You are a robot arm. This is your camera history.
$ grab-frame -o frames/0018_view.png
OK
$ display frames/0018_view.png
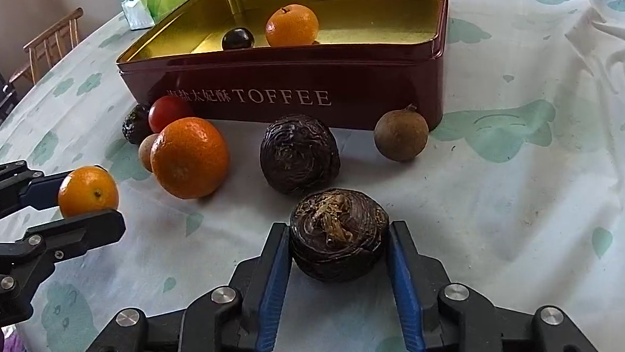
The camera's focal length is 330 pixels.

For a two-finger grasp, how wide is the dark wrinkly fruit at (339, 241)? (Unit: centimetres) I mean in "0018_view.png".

About 3 cm.

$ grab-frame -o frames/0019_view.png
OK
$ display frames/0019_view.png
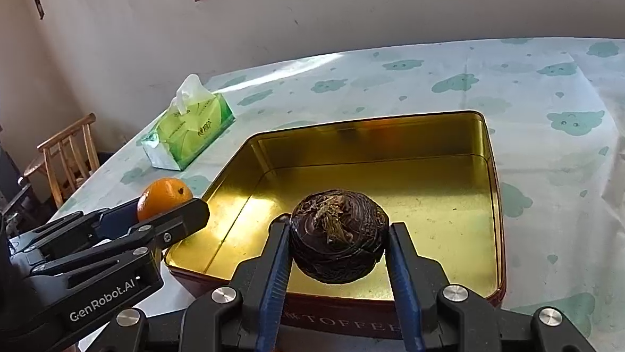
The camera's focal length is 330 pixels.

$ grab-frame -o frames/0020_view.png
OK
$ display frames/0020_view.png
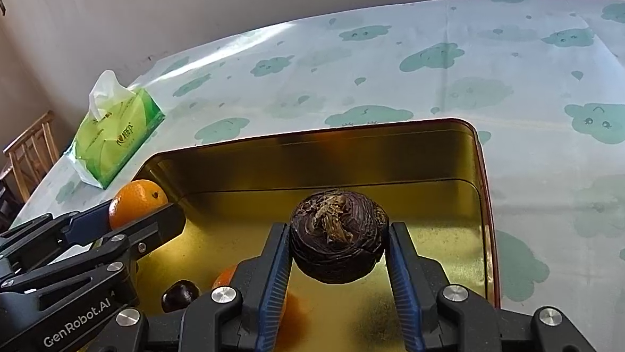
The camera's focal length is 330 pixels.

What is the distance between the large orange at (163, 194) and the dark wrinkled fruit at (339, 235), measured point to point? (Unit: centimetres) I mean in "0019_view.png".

About 12 cm.

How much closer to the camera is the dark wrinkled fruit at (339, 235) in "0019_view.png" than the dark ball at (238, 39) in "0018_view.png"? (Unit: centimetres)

14 cm.

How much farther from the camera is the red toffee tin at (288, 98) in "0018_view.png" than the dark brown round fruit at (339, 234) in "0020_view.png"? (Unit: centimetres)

7 cm.

